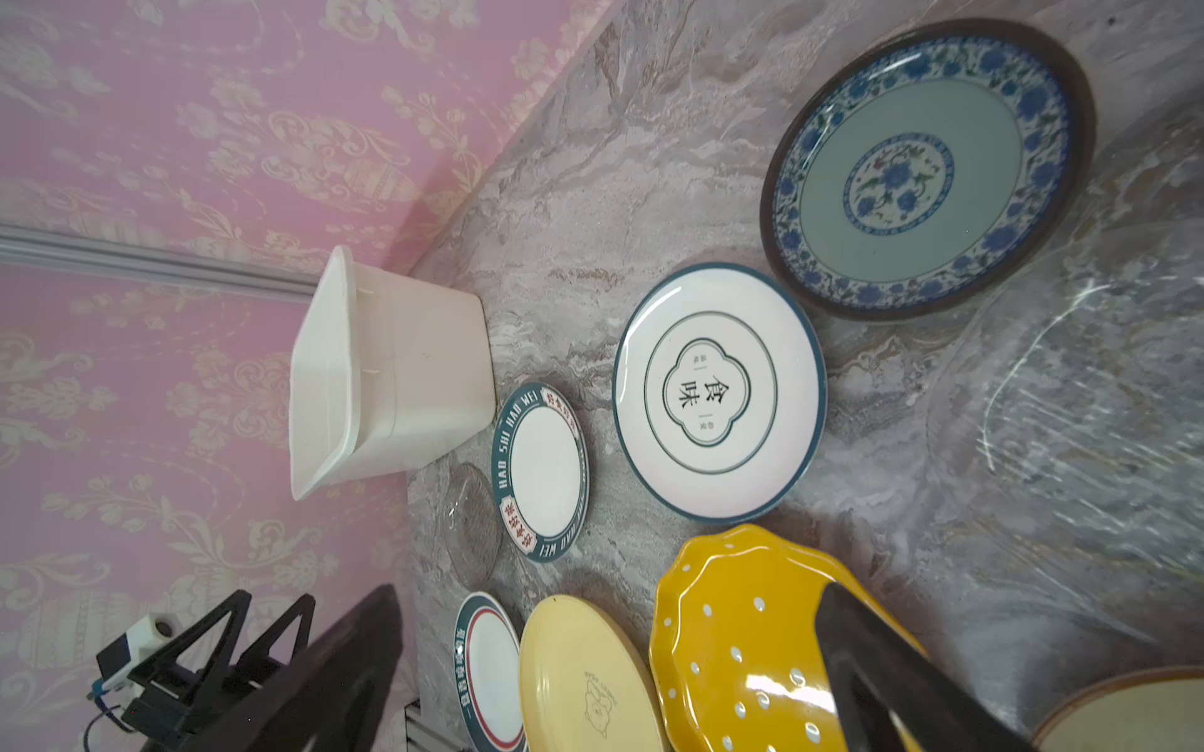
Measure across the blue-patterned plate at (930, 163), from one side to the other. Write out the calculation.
Physical size ≈ 14.5 cm
Edge pixels: (839, 73), (1017, 265)
Size in pixels = √((1017 − 839)² + (265 − 73)²) = 262 px
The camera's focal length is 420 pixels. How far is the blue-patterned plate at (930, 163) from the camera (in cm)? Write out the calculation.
Depth = focal length × physical size / size in pixels = 420 × 14.5 / 262 = 23.2 cm
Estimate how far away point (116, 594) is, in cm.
56.7
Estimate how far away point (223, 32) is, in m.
0.42
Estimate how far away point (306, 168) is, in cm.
58.5
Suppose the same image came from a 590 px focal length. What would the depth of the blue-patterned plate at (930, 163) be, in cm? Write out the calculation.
Depth = focal length × physical size / size in pixels = 590 × 14.5 / 262 = 32.7 cm
